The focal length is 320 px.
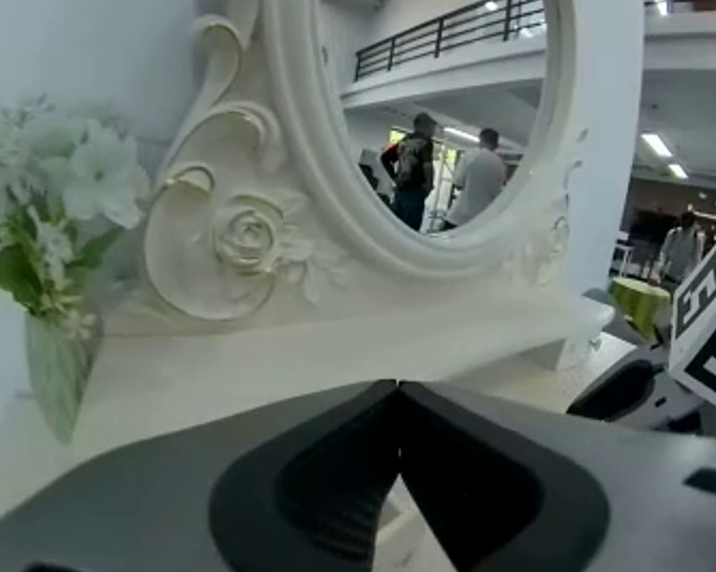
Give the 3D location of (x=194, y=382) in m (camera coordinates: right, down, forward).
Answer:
(-0.122, 0.074, 0.235)

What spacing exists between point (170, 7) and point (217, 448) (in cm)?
32.8

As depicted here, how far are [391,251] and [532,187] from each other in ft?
0.968

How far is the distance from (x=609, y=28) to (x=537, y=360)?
0.787m

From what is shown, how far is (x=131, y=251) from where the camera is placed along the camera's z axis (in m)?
0.233

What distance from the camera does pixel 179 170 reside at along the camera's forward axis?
226 millimetres

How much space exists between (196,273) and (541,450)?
0.270 metres

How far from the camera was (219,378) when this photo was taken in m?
0.246

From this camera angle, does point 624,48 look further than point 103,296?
Yes

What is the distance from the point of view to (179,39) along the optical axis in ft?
0.710

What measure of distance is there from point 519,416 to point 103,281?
0.292 m

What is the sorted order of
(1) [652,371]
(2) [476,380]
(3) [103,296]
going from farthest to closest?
(2) [476,380]
(3) [103,296]
(1) [652,371]

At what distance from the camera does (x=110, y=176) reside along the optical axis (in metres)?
0.143

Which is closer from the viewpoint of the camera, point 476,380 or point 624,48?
point 476,380

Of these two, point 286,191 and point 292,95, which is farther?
point 286,191

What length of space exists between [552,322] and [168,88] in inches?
21.29

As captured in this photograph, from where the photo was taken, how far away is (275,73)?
222 millimetres

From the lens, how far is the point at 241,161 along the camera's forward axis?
24.7 centimetres

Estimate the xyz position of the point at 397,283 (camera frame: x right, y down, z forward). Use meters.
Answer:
(0.046, -0.002, 0.381)

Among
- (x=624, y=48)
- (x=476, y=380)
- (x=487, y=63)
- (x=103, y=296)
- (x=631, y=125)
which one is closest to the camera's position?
(x=103, y=296)

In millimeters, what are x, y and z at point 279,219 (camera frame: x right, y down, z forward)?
(-69, -56, 276)

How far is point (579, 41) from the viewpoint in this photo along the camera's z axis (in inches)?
14.84

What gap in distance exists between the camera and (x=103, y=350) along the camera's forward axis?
0.780 ft
